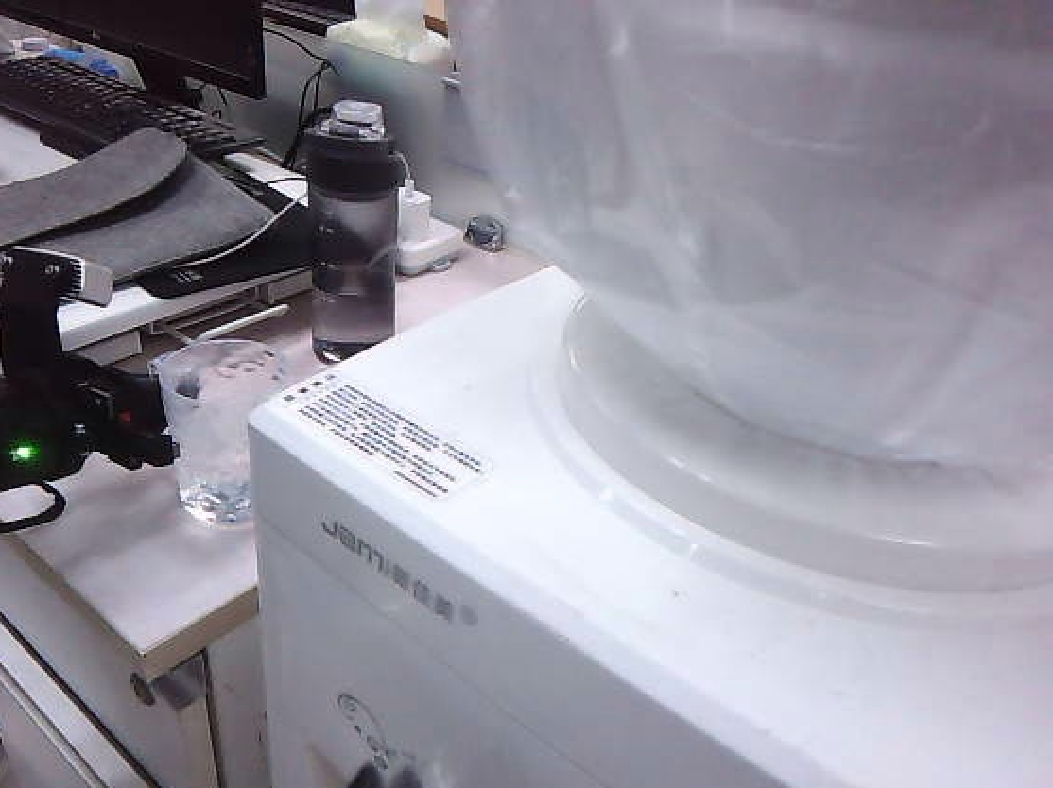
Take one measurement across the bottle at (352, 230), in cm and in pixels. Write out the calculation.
True span ≈ 6.3 cm
Opposite edges: (315, 232), (396, 229)
Span in the image = sqrt((396 - 315)^2 + (232 - 229)^2) = 81 px
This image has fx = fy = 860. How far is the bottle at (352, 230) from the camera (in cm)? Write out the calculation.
Distance = focal length * true span / span in the image = 860 * 6.3 / 81 = 66.9 cm
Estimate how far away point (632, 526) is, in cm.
26.0
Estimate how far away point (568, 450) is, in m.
0.287
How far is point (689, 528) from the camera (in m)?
0.257
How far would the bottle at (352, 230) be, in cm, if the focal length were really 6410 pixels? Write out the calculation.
Distance = focal length * true span / span in the image = 6410 * 6.3 / 81 = 498.6 cm
